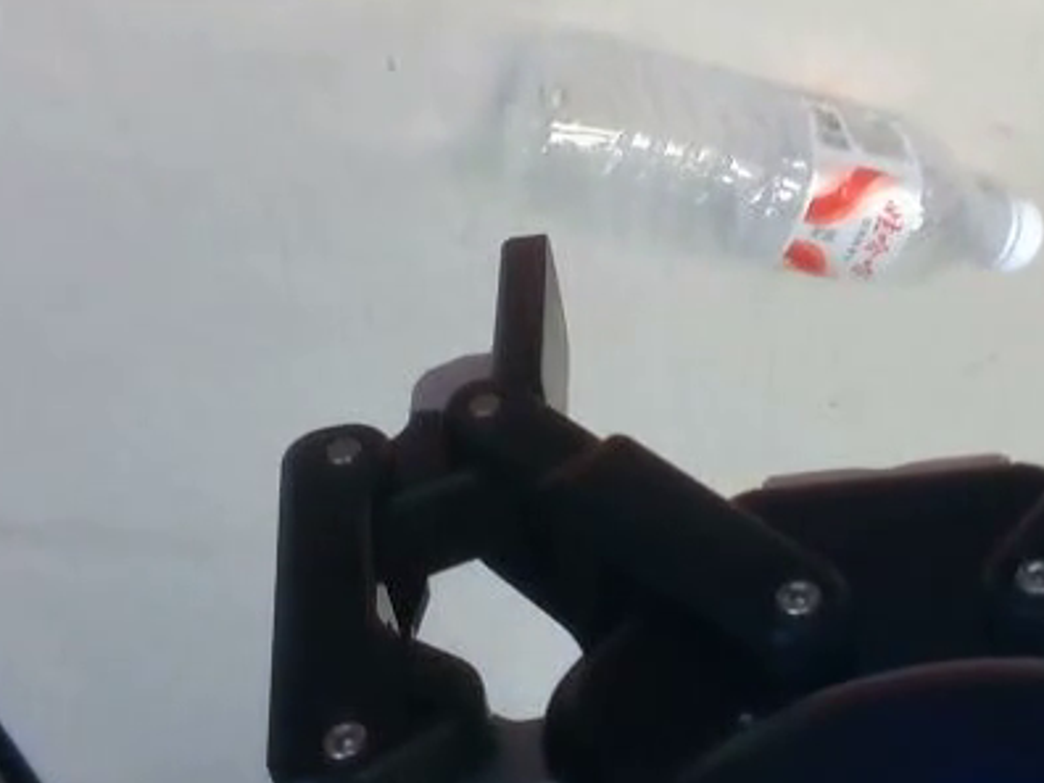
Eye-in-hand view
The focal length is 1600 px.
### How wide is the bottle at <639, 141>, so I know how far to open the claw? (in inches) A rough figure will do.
3 in

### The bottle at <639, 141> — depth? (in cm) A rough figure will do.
Estimated at 58 cm.

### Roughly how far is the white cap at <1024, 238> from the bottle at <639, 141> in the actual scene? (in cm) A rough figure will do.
Roughly 18 cm in a straight line.

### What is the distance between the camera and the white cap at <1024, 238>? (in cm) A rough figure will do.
The white cap at <1024, 238> sits about 67 cm away.

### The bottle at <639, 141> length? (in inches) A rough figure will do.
I'd guess 9 in.

